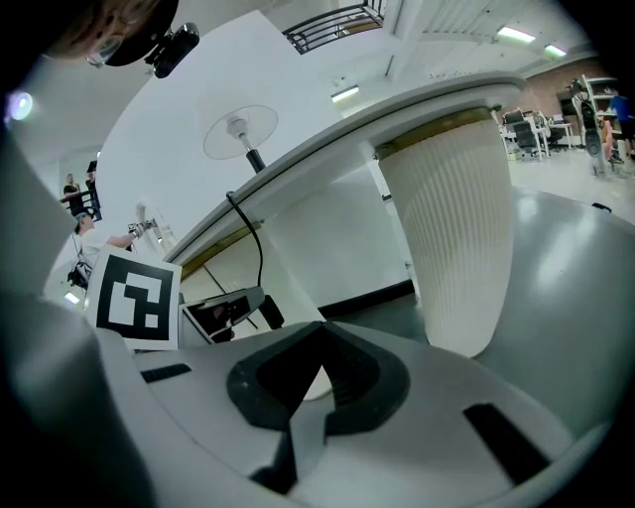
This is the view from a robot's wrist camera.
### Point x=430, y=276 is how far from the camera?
12.4 inches.

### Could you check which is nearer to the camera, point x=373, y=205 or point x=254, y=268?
The nearer one is point x=254, y=268.

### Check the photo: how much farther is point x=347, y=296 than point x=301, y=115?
By about 14.3 inches.

